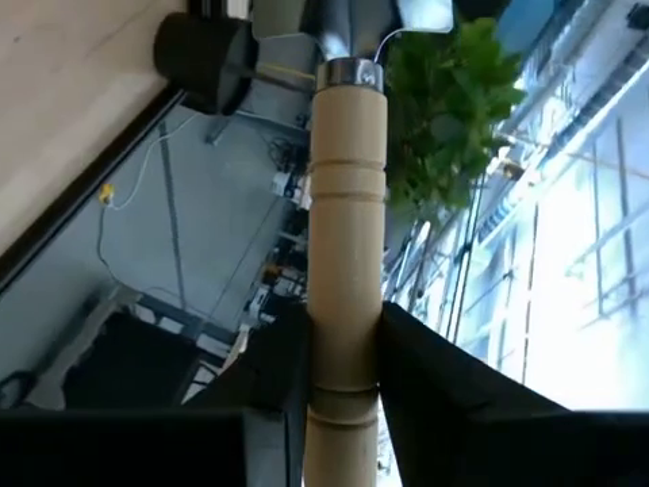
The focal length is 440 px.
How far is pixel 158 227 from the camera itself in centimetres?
285.3

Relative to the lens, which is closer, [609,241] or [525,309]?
[609,241]

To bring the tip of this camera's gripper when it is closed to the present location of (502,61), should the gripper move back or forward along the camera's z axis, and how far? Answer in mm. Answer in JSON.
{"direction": "forward", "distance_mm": 329}

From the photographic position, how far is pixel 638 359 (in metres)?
2.837

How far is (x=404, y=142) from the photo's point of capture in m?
0.479

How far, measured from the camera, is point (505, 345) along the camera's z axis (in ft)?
12.950

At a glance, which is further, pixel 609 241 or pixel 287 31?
pixel 609 241

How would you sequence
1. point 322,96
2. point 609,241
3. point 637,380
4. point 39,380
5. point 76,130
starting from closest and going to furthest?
1. point 322,96
2. point 76,130
3. point 39,380
4. point 637,380
5. point 609,241

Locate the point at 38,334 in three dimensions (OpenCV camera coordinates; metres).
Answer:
(-1.368, 0.436, 1.982)

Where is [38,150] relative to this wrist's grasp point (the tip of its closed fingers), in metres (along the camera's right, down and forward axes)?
(-0.277, -0.108, 0.289)

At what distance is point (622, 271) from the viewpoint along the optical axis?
3.214 meters

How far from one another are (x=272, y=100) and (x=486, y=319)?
9.513ft

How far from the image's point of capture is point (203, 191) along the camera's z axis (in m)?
3.403

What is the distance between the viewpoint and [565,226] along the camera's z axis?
153.34 inches

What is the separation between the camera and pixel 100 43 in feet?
1.399

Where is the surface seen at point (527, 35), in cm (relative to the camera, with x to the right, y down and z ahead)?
(166.9, -171.3, 372.1)

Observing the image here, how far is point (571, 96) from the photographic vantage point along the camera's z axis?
3.799 meters

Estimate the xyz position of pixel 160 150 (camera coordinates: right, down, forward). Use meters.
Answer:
(-0.952, -0.534, 2.468)

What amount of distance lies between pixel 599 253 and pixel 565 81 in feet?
4.795

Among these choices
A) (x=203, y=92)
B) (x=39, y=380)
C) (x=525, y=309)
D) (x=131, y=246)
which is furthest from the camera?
(x=525, y=309)

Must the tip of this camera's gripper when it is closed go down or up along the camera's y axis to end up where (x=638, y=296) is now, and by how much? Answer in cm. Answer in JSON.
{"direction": "down", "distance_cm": 33.5}

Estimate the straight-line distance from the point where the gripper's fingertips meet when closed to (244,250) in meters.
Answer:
5.172

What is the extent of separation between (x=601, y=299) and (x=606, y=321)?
0.189 meters

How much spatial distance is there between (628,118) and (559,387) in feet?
7.539

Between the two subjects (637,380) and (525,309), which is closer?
(637,380)

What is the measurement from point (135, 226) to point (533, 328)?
3207 mm

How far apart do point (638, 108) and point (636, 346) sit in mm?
2022
